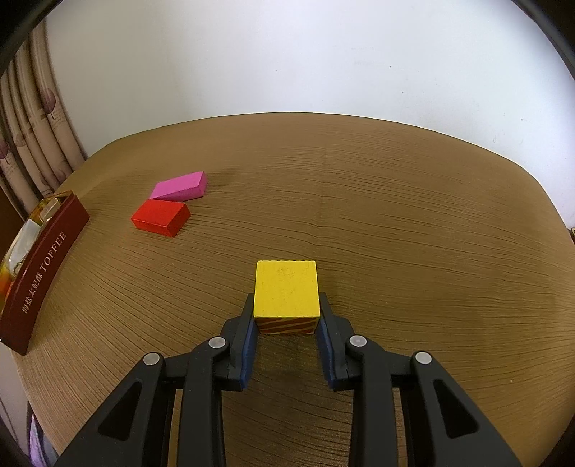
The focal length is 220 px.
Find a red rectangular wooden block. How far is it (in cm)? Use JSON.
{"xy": [164, 218], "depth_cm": 18.3}
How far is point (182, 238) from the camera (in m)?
0.18
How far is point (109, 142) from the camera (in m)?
0.54
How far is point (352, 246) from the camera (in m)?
0.18
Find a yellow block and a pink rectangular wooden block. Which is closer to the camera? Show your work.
Yellow block: pixel (286, 300), depth ≈ 10.2 cm
Pink rectangular wooden block: pixel (186, 187), depth ≈ 20.9 cm
Depths: 10.2 < 20.9
Closer: yellow block
